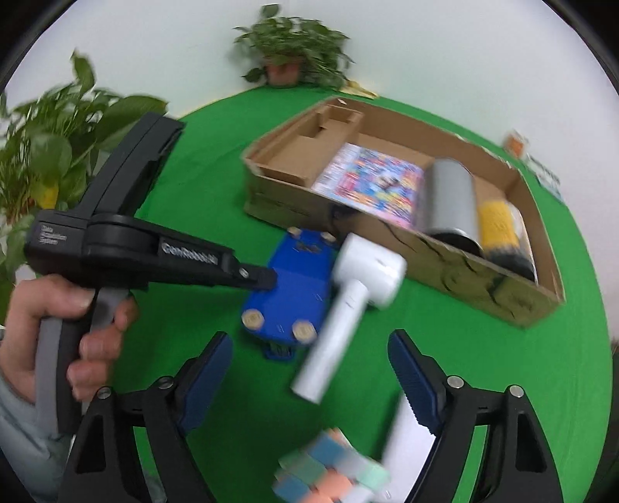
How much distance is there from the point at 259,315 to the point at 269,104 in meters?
0.741

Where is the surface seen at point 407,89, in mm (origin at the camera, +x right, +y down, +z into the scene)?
(407, -744, 725)

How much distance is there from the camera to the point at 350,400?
0.190 meters

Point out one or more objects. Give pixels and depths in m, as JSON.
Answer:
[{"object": "yellow-labelled can", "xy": [499, 228], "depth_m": 0.212}, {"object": "colourful booklet", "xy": [371, 182], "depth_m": 0.306}, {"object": "silver cylinder", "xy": [453, 201], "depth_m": 0.232}, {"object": "blue box", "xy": [295, 284], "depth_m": 0.213}, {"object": "open cardboard box", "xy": [464, 267], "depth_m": 0.217}, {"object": "pastel puzzle cube", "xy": [329, 472], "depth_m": 0.115}]

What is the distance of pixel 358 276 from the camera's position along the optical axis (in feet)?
0.697

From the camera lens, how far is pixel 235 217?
0.311 meters

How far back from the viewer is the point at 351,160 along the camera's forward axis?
1.095 ft

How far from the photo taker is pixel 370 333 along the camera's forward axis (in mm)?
228

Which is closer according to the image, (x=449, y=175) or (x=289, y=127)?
(x=449, y=175)

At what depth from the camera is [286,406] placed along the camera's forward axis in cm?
18.5

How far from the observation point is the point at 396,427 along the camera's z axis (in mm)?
159

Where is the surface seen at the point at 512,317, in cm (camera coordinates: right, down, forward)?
(27.2, 6.7, 23.0)

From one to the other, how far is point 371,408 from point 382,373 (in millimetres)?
35

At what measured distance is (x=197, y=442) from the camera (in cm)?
15.6

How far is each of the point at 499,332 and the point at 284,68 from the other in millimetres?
1095

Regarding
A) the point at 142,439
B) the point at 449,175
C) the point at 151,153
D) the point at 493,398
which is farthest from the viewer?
the point at 449,175

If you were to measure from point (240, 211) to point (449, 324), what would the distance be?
12.06 inches
